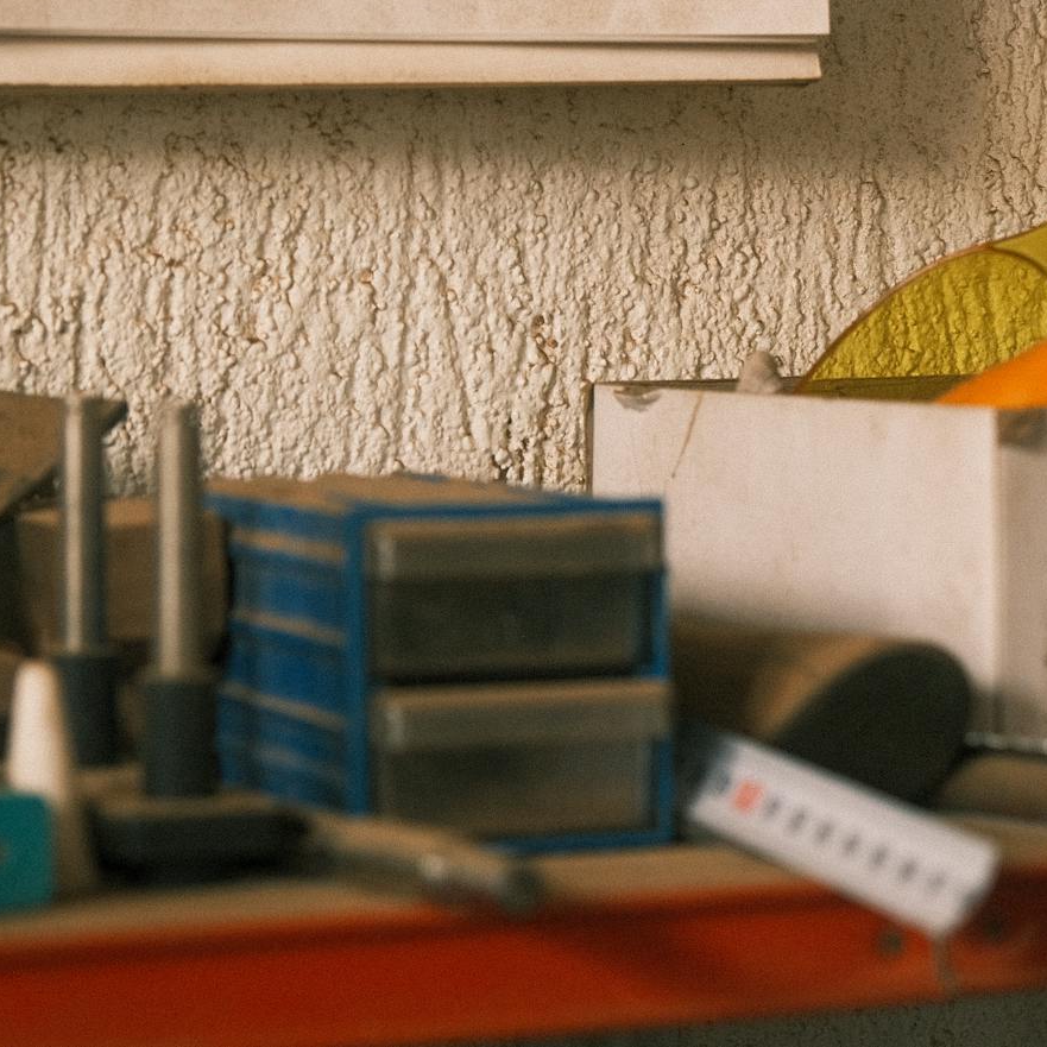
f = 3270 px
Operator: in the picture how much farther away the yellow lens at (1046,263) is than the white plastic cone at (49,774)
In centimeters, please.
Robot: about 25.2 cm
Operator: Who's farther from the camera here, the spot at (1014,533) or the spot at (320,23)?
Robot: the spot at (320,23)
Operator: How far apart, point to point, are the white plastic cone at (49,774) and the yellow lens at (1046,263) (centimeters)?
Robot: about 35.5 cm
Operator: What's the length of the vector from the metal shaft at (178,543) to the spot at (1026,663) (centimeters)?
Robot: about 19.3 cm
Operator: How far apart are the spot at (559,557) and the spot at (1014,533) in real space, point to point (centimeters)?
Robot: about 11.3 cm
Operator: What is the depth value of the metal shaft at (178,543) (centimeters)?
Robot: about 68.9 cm
